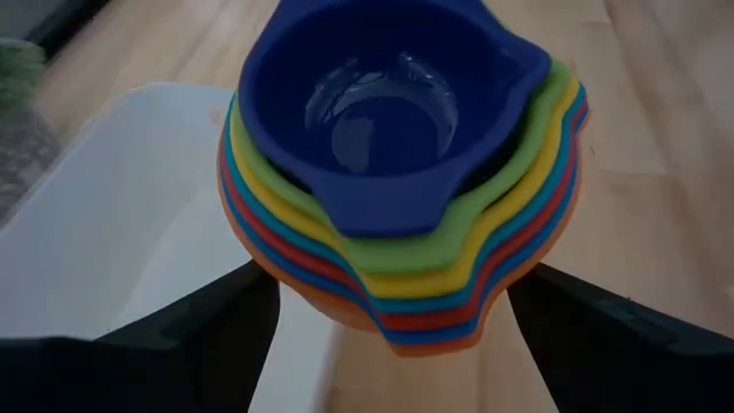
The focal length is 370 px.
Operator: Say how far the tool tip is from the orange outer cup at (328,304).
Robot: 3.9 cm
